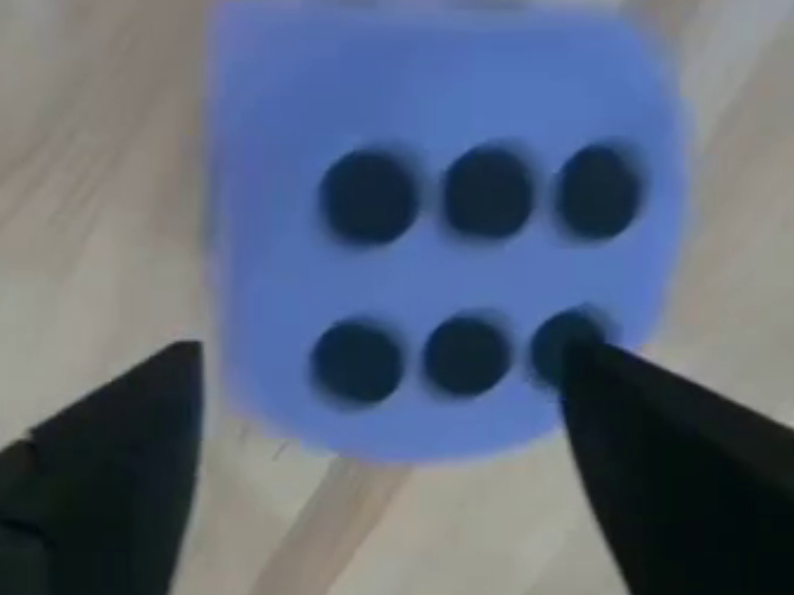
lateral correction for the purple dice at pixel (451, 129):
right
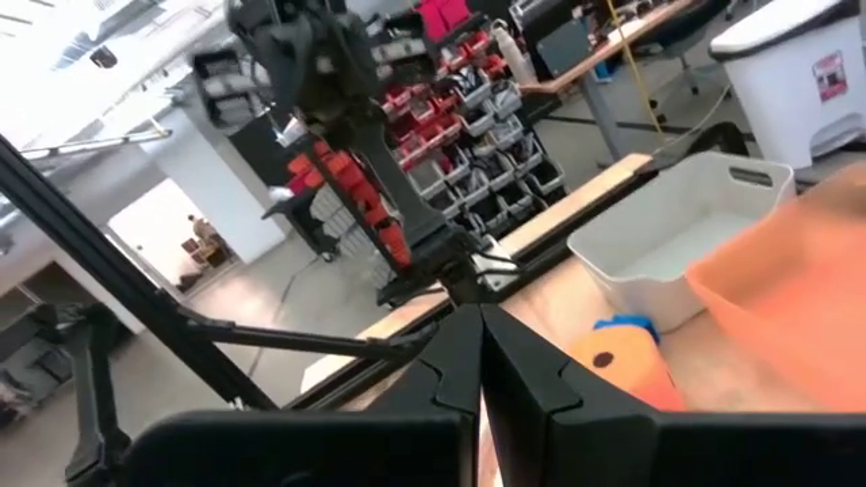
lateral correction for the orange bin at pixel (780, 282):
right
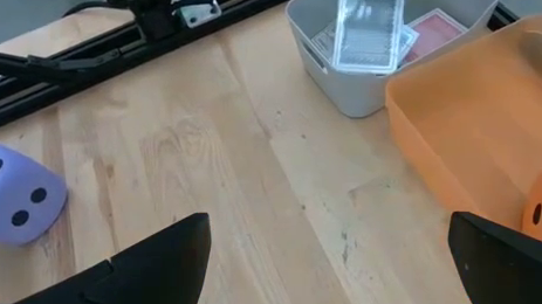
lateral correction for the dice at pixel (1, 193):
left
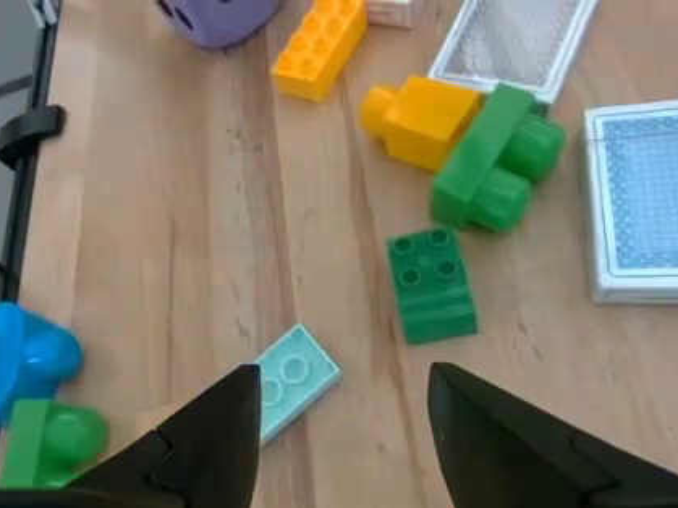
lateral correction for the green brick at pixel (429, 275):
right
